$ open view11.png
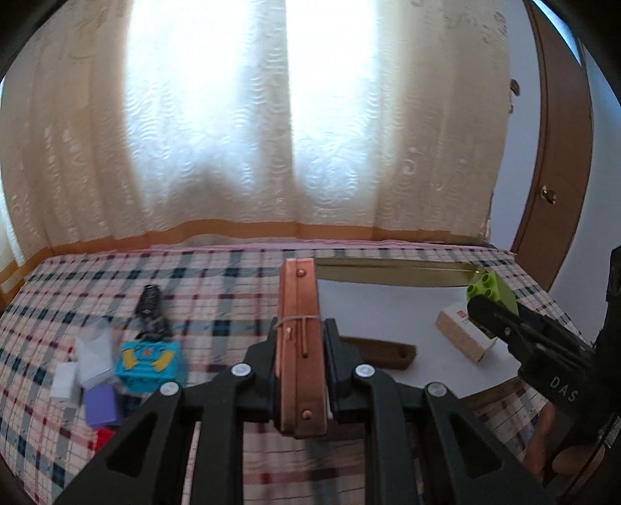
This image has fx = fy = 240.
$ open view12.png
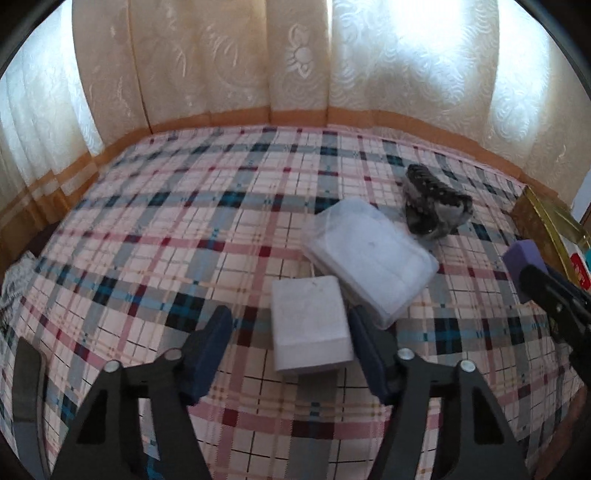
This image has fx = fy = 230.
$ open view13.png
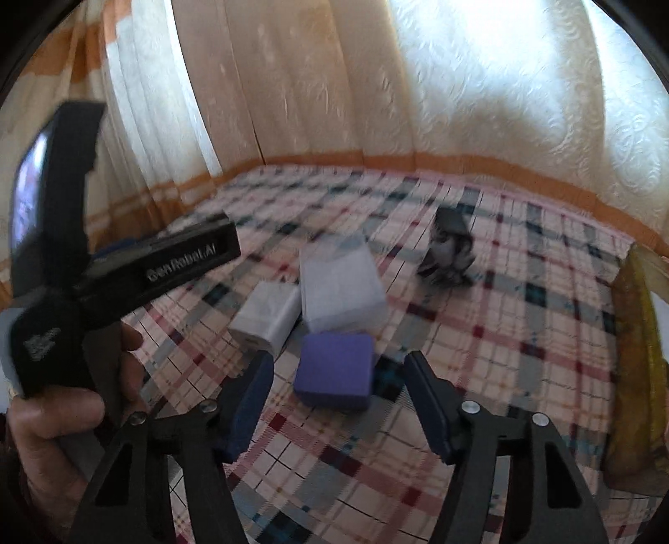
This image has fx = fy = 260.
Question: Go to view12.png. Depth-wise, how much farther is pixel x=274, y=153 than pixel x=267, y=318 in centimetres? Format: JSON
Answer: {"value_cm": 12.0}

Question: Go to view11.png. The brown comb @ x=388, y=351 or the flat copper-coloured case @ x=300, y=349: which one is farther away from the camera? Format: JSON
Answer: {"value": "brown comb"}

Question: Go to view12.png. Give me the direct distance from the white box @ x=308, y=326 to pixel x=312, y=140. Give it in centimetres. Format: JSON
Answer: {"value_cm": 24.6}

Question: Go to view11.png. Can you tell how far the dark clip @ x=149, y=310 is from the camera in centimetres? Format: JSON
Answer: {"value_cm": 19.5}

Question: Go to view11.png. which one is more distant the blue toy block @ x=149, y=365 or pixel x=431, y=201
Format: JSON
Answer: {"value": "pixel x=431, y=201"}

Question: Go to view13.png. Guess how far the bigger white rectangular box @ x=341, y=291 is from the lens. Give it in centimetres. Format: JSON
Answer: {"value_cm": 16.1}

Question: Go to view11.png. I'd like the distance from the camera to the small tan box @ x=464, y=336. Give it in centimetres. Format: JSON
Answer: {"value_cm": 21.3}

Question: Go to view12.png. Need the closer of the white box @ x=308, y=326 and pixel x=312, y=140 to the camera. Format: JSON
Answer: {"value": "white box @ x=308, y=326"}

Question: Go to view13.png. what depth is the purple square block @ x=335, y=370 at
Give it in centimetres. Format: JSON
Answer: {"value_cm": 12.7}

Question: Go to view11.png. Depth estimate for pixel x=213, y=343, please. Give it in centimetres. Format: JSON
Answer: {"value_cm": 22.9}

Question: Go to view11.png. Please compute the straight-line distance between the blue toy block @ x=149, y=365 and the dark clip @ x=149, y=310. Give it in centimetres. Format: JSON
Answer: {"value_cm": 5.6}

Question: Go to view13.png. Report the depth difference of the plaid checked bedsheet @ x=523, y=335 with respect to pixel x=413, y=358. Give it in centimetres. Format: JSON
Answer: {"value_cm": 3.6}

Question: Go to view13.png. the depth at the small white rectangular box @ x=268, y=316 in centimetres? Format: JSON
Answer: {"value_cm": 16.1}

